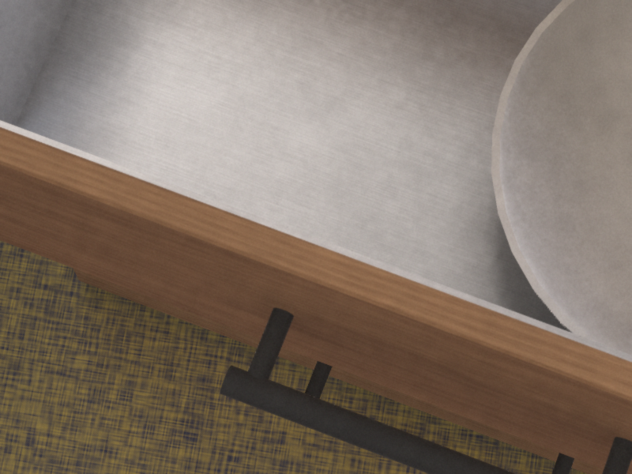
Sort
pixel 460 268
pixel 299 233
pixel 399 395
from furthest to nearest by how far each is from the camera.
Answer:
pixel 399 395, pixel 460 268, pixel 299 233

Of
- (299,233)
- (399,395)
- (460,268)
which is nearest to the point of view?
(299,233)

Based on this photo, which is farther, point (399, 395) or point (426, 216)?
point (399, 395)

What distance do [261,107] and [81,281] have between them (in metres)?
0.28

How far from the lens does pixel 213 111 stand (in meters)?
0.73

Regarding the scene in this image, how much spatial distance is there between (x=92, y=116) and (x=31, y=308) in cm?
28.0

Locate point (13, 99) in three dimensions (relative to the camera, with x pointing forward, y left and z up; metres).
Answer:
(0.710, 0.119, 0.054)

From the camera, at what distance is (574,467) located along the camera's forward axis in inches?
37.15

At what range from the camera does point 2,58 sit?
678mm

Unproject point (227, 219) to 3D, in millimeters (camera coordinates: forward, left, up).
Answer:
(589, 29, 6)

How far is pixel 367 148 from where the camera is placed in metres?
0.72

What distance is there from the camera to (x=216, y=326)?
0.95 meters

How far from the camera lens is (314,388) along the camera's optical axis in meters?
0.90

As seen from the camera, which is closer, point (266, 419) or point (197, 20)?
point (197, 20)

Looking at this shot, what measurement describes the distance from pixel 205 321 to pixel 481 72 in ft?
0.92

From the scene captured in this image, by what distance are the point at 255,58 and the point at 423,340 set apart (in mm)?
178

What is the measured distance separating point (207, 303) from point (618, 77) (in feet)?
0.61

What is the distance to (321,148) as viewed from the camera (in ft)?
2.37

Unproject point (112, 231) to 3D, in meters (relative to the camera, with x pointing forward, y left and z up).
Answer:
(0.625, 0.071, 0.002)

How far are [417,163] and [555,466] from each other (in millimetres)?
233

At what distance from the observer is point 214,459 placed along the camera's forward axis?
37.79 inches

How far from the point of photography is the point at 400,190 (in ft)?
2.35

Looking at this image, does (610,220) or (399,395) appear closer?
(610,220)
